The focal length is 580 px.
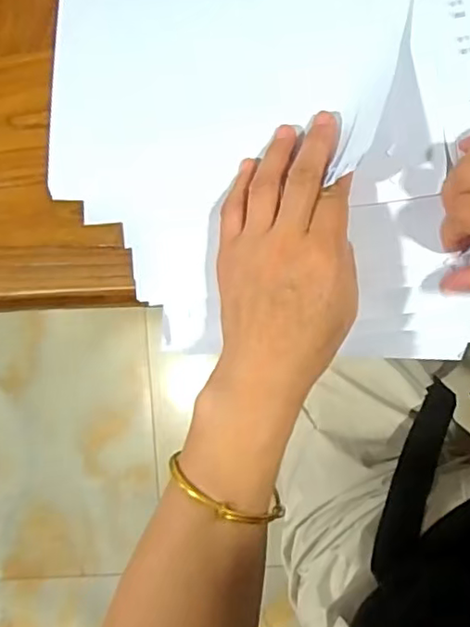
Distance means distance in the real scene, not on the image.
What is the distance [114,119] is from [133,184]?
0.154 feet

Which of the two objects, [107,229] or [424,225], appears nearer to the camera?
[424,225]

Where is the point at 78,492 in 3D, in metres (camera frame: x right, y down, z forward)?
(-0.306, 0.359, 1.274)

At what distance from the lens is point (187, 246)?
1.261ft

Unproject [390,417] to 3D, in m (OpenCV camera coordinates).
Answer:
(0.147, 0.097, 0.533)

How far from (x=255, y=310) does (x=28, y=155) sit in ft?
0.82

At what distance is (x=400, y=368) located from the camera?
0.56m

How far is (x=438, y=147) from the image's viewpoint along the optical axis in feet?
1.09

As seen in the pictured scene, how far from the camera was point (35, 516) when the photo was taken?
1.31m

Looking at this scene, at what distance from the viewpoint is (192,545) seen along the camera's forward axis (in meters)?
0.31

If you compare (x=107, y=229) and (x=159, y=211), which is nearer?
(x=159, y=211)

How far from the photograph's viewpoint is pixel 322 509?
52.3cm

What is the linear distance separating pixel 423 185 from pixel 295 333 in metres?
0.12

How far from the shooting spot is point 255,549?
32.4 cm

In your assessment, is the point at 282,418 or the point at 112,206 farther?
the point at 112,206

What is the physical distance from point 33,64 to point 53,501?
1.02 metres

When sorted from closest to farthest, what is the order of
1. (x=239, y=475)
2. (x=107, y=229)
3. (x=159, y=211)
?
(x=239, y=475)
(x=159, y=211)
(x=107, y=229)

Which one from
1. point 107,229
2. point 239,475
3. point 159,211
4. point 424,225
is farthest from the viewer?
point 107,229

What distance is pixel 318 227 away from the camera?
0.32 metres

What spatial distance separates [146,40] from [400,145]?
0.624 ft

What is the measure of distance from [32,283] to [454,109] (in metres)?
0.33

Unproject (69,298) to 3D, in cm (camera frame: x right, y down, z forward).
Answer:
(-11.9, -1.3, 45.7)

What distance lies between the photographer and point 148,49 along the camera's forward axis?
40.1 cm
